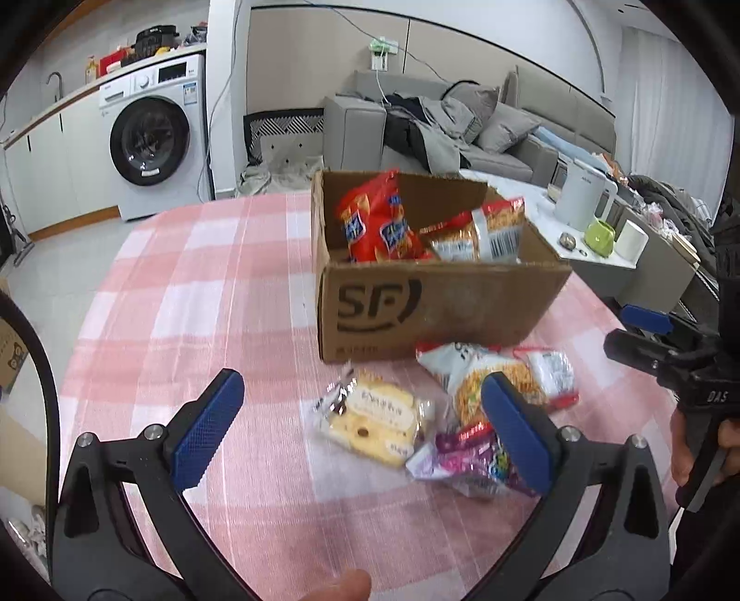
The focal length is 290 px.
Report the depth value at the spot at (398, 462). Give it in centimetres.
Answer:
roughly 19.9 centimetres
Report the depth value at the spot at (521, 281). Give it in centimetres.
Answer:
roughly 23.4 centimetres
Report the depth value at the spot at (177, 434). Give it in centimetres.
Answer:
roughly 6.1 centimetres
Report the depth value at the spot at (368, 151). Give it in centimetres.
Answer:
roughly 159.3 centimetres
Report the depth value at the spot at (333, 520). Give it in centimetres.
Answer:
roughly 16.5 centimetres
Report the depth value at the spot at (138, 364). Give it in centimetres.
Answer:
roughly 24.3 centimetres
